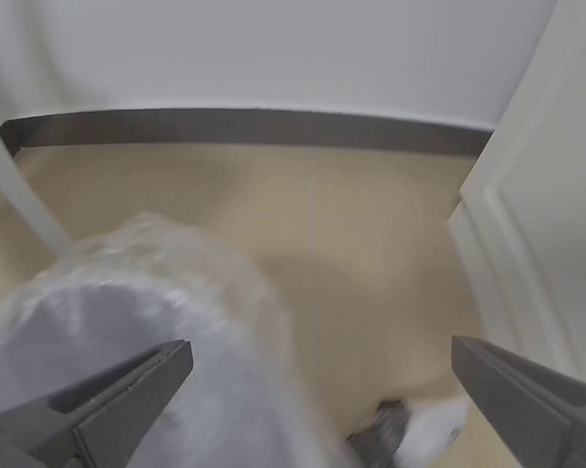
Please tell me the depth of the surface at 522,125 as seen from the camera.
Around 268 millimetres.
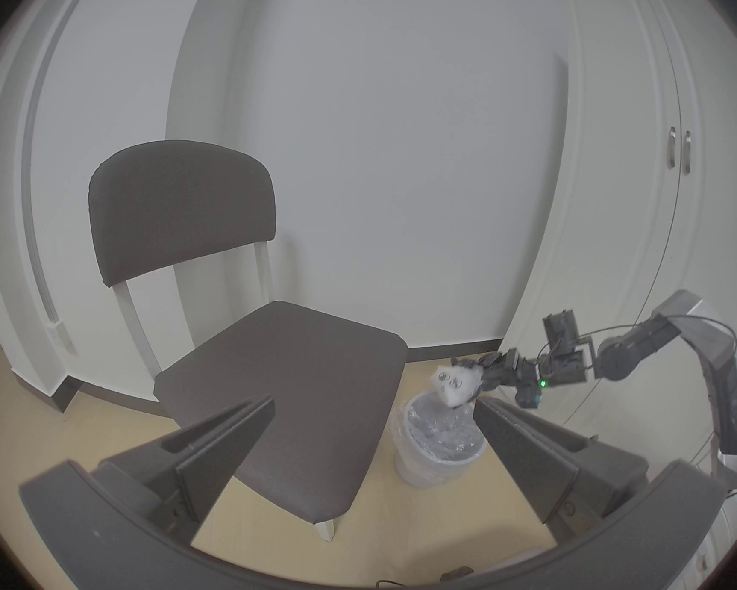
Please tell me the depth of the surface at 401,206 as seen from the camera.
Around 699 millimetres.
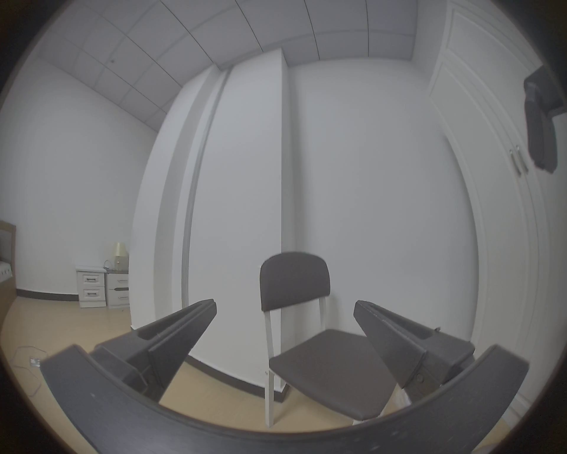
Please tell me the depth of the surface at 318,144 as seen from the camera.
Around 1017 millimetres.
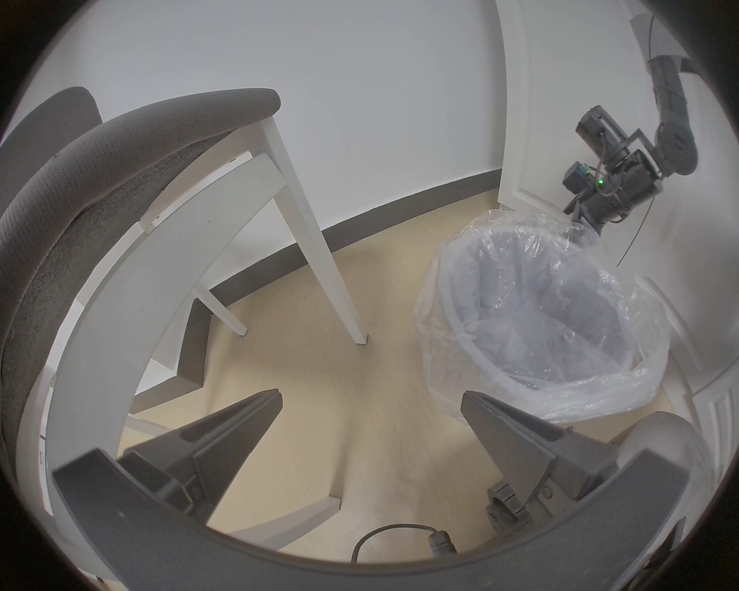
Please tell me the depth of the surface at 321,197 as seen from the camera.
Around 541 millimetres.
